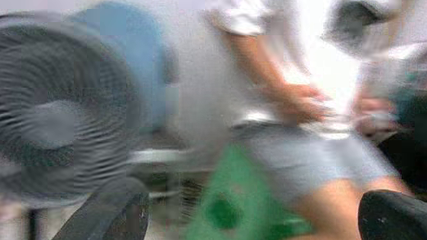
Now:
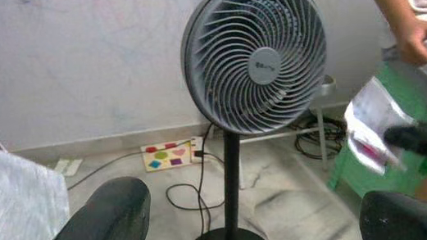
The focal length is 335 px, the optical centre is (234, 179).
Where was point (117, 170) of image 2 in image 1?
out of view
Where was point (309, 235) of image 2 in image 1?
out of view
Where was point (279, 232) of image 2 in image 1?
out of view
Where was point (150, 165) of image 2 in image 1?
out of view
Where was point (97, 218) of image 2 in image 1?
on the gripper
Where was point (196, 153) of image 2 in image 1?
hidden
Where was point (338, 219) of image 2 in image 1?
out of view
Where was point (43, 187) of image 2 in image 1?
out of view
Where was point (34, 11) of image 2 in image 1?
out of view
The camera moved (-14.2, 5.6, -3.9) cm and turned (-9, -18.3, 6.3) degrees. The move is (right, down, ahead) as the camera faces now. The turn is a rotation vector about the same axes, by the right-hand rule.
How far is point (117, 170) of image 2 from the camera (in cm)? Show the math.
Same point in image 1: out of view, so can't triangulate
Estimated depth ~ 131.9 cm
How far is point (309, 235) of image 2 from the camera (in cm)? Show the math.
Same point in image 1: out of view, so can't triangulate
Estimated depth ~ 113.1 cm
